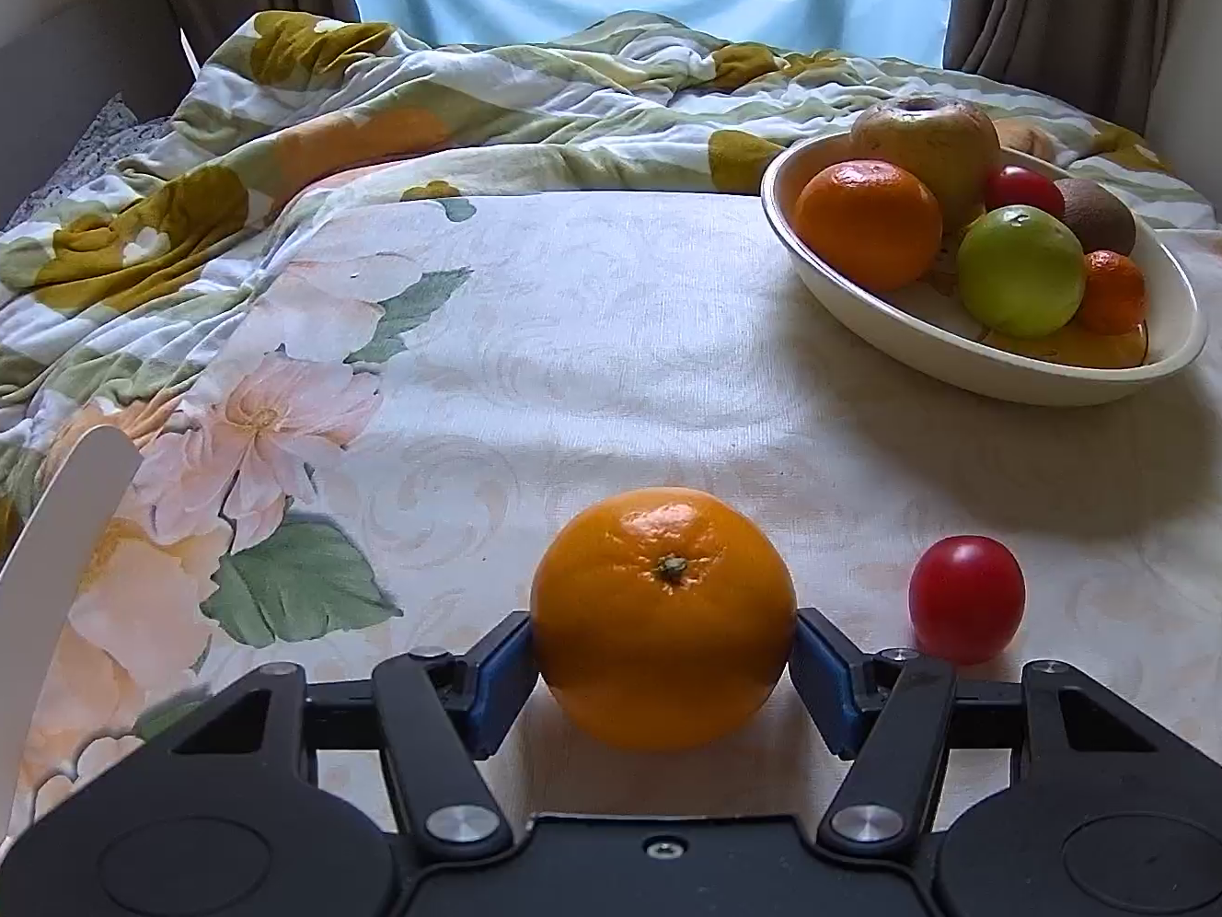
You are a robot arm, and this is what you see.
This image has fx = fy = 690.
[request] Estimate the large orange located at 663,618's real width, not how big it looks in the image. [inches]
[reply] I'd put it at 2.0 in.
[request] For the small red fruit located at 967,599 and the rumpled floral quilt located at 298,131, which is farther from the camera?
[reply] The rumpled floral quilt is the more distant one.
